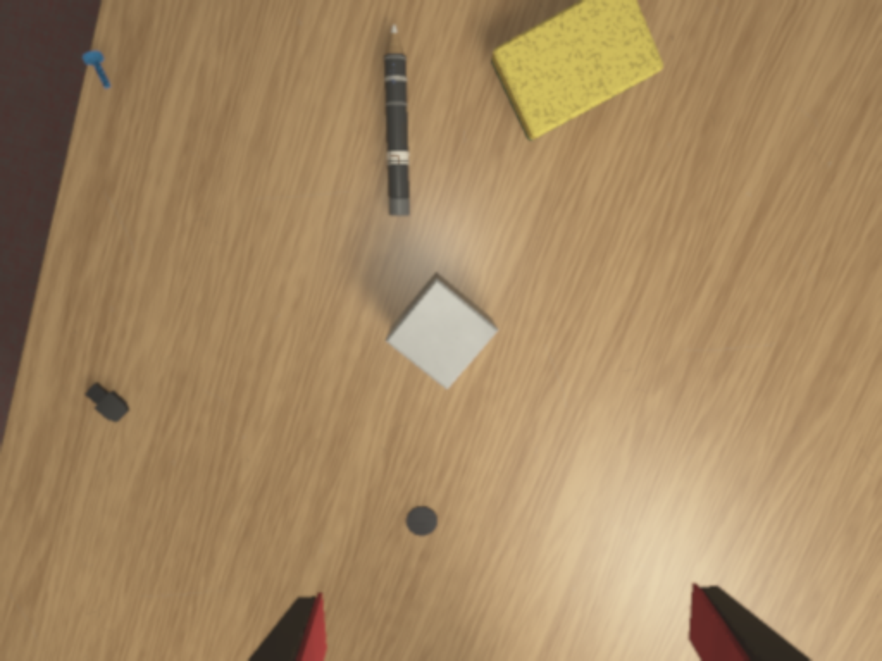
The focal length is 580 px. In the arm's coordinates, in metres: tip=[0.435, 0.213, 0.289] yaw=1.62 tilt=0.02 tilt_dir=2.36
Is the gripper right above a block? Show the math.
Block: at (441, 331)
Spot straight below the gripper: (454, 330)
Error right in the image ≈ -0.008 m
Error up in the image ≈ -0.001 m
Image right, in the arm's axes = (cos(yaw), sin(yaw)) = (cos(1.62), sin(1.62)) = (-0.049, 0.999)
Image up, in the arm's axes = (-sin(yaw), cos(yaw)) = (-0.999, -0.049)
Move = error right × image right + error up × image up = -0.008 × (-0.049, 0.999) + (-0.001) × (-0.999, -0.049) = (0.001, -0.008) m
New position = tip + move = (0.435, 0.213) + (0.001, -0.008) = (0.436, 0.205) m
Distance to move = √(0.001² + (-0.008)²) = 0.008 m
Lined up (within 0.02 m)? 0.008 < 0.02, so yes
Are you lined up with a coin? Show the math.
Coin: at (421, 520)
Spot straight below the gripper: (454, 330)
Error right in the image ≈ -0.028 m
Error up in the image ≈ -0.160 m
Image right, in the arm's axes = (cos(yaw), sin(yaw)) = (cos(1.62), sin(1.62)) = (-0.049, 0.999)
Image up, in the arm's axes = (-sin(yaw), cos(yaw)) = (-0.999, -0.049)
Move = error right × image right + error up × image up = -0.028 × (-0.049, 0.999) + (-0.160) × (-0.999, -0.049) = (0.161, -0.020) m
New position = tip + move = (0.435, 0.213) + (0.161, -0.020) = (0.596, 0.193) m
Distance to move = √(0.161² + (-0.020)²) = 0.162 m
Lined up (within 0.02 m)? 0.162 ≥ 0.02, so no
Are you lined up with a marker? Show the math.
Marker: at (397, 126)
Spot straight below the gripper: (454, 330)
Error right in the image ≈ -0.033 m
Error up in the image ≈ 0.130 m
Image right, in the arm's axes = (cos(yaw), sin(yaw)) = (cos(1.62), sin(1.62)) = (-0.049, 0.999)
Image up, in the arm's axes = (-sin(yaw), cos(yaw)) = (-0.999, -0.049)
Move = error right × image right + error up × image up = -0.033 × (-0.049, 0.999) + 0.130 × (-0.999, -0.049) = (-0.128, -0.039) m
New position = tip + move = (0.435, 0.213) + (-0.128, -0.039) = (0.307, 0.174) m
Distance to move = √((-0.128)² + (-0.039)²) = 0.134 m
Lined up (within 0.02 m)? 0.134 ≥ 0.02, so no
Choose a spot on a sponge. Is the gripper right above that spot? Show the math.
Sponge: at (574, 62)
Spot straight below the gripper: (454, 330)
Error right in the image ≈ 0.081 m
Error up in the image ≈ 0.163 m
Image right, in the arm's axes = (cos(yaw), sin(yaw)) = (cos(1.62), sin(1.62)) = (-0.049, 0.999)
Image up, in the arm's axes = (-sin(yaw), cos(yaw)) = (-0.999, -0.049)
Move = error right × image right + error up × image up = 0.081 × (-0.049, 0.999) + 0.163 × (-0.999, -0.049) = (-0.167, 0.073) m
New position = tip + move = (0.435, 0.213) + (-0.167, 0.073) = (0.268, 0.286) m
Distance to move = √((-0.167)² + 0.073²) = 0.182 m
Lined up (within 0.02 m)? 0.182 ≥ 0.02, so no
